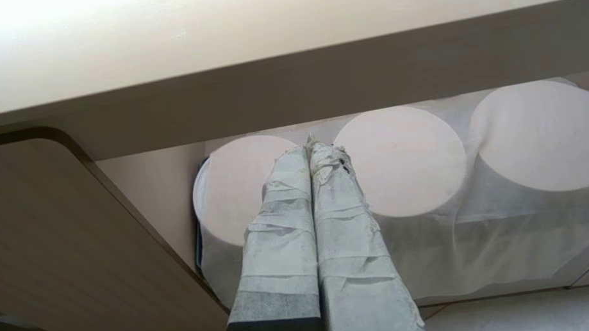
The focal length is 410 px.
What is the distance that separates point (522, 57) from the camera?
0.395 m

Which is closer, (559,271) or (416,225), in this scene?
(416,225)

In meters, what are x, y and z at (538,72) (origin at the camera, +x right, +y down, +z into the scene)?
(0.239, -0.092, 0.413)

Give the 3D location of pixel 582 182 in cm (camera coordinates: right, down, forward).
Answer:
(49.4, 2.9, 71.8)

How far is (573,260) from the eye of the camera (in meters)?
0.922

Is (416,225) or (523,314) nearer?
(416,225)

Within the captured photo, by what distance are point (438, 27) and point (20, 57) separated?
408 mm

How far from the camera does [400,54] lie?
36.8cm

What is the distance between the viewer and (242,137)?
86.5cm

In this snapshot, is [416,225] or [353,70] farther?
[416,225]

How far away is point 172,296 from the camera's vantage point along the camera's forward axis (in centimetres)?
78.1

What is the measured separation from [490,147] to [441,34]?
47.4 centimetres

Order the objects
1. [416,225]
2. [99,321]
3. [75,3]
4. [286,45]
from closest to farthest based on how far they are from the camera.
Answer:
[286,45], [75,3], [416,225], [99,321]

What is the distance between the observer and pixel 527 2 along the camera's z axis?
0.347 m

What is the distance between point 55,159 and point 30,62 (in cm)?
10.2

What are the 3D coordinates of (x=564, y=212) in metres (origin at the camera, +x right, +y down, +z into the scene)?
(0.470, 0.083, 0.727)

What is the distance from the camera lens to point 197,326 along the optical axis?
95.0 cm

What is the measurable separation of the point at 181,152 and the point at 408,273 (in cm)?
49.5

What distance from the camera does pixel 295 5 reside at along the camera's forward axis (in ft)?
1.290

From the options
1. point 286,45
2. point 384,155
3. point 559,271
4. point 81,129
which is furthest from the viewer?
point 559,271

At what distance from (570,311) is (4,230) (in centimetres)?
122.4

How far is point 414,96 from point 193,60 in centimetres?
22.5

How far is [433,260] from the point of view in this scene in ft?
2.552
